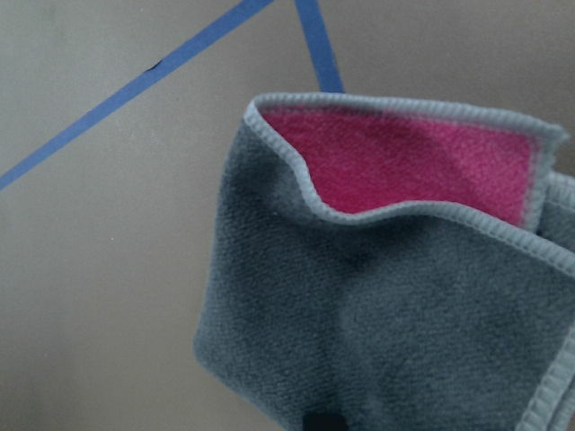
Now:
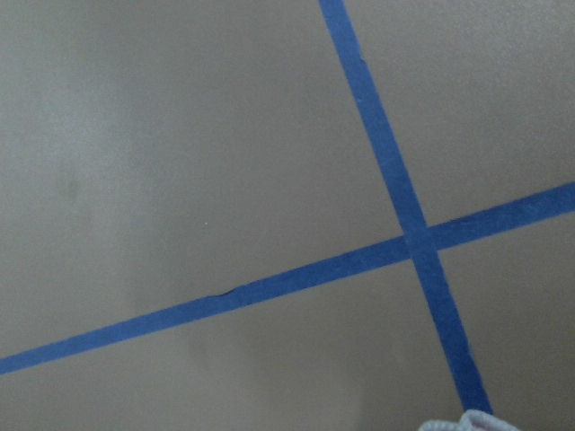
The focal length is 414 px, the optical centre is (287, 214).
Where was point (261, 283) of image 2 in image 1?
[181, 48]
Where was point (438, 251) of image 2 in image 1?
out of view
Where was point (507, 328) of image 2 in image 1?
[362, 29]
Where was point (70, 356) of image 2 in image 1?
[52, 153]
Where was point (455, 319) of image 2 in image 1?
[322, 34]
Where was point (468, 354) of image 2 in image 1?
[332, 63]
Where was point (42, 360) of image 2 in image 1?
[34, 163]
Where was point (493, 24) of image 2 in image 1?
out of view
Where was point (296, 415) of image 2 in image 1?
[205, 156]
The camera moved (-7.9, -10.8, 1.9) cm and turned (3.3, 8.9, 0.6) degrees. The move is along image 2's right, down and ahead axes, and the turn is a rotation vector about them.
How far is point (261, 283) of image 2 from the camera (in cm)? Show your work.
Same point in image 1: (181, 48)
Lens distortion: small
With the camera's turn undone = (181, 48) rotated by (-3.3, -8.9, -0.6) degrees = (111, 69)
Shift in y = 69 - 283 = -214 px
Pixels from centre = 69 - 214 = -145 px
Depth = (focal length · move down - pixels from centre · move ahead) / shift = (414 · (-10.8) - (-145) · 1.9) / (-214) = (-4471.2 - (-275.5)) / (-214) = -4195.7 / (-214) = 19.6 cm
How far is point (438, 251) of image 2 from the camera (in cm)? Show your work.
Same point in image 1: out of view, so can't triangulate
Depth by eye ≈ 16.6 cm
